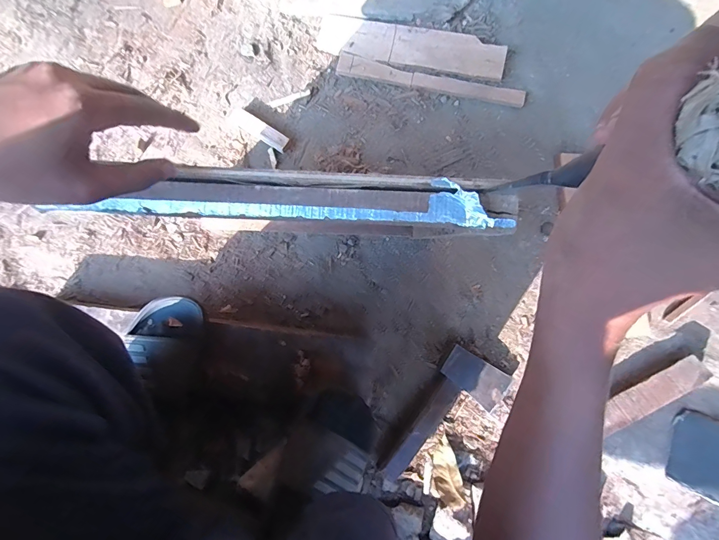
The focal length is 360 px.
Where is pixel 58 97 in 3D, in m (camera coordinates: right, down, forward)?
(-0.165, -0.094, 0.198)

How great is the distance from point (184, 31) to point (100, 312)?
1.959ft

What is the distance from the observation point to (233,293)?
0.634 meters

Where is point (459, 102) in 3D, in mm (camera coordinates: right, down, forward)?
(194, -323, 699)

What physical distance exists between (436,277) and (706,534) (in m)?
0.547

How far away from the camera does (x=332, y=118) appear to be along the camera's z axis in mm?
703

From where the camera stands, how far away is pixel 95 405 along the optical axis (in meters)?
0.269

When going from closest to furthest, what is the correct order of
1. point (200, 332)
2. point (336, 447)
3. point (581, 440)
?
point (581, 440) < point (336, 447) < point (200, 332)

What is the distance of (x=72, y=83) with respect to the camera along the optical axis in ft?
0.669

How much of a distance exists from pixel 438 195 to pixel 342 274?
37.4cm

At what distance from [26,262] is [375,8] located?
32.09 inches

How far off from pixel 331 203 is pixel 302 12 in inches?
26.05

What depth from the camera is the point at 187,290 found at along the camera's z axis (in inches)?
24.90

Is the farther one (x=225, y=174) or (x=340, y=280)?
(x=340, y=280)

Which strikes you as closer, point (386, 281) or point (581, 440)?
point (581, 440)

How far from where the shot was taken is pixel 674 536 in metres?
0.542

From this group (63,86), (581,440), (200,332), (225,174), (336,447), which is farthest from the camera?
(200,332)

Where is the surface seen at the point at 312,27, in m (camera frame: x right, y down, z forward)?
(-0.095, -0.497, 0.740)

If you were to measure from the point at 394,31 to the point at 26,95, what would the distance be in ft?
2.221

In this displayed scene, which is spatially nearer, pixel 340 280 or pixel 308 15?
pixel 340 280

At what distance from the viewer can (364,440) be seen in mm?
501

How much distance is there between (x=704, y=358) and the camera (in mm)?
611

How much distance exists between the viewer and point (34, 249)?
66.4 cm
